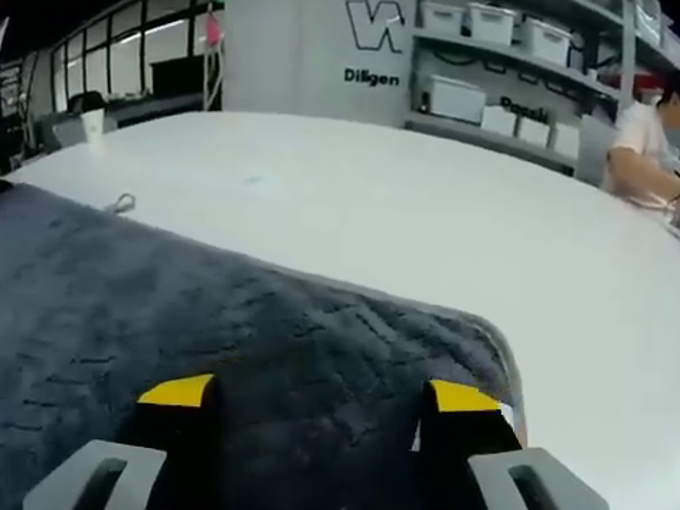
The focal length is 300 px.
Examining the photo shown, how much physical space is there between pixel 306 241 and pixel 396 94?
2384 millimetres

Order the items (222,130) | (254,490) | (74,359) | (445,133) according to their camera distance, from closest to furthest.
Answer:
1. (254,490)
2. (74,359)
3. (222,130)
4. (445,133)

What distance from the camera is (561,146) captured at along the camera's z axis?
1.64m

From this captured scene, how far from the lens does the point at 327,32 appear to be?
204.9 centimetres

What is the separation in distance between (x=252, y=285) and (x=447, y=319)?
120mm

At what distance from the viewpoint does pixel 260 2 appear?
191.6 cm

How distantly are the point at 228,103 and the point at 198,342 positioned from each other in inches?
114.97

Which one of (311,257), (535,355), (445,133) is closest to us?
(535,355)

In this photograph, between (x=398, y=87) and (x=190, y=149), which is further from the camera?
(x=398, y=87)

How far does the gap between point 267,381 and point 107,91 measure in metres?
5.67

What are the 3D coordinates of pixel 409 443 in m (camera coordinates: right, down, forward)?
(0.031, 0.077, 0.107)

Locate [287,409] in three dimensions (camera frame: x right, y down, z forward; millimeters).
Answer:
(-21, 66, 116)

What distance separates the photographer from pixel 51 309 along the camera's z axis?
0.427ft

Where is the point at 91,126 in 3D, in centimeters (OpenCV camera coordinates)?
(-64.6, -33.9, 55.2)

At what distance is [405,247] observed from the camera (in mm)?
246

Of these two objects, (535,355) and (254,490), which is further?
(535,355)

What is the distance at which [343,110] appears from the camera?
2377mm

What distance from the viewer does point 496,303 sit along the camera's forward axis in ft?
0.64

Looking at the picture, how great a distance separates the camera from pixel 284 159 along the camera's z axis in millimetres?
431

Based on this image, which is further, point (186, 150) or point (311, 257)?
point (186, 150)

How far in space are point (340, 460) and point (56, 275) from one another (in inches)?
9.02

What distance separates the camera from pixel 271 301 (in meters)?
0.17

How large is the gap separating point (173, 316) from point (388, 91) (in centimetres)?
250.5
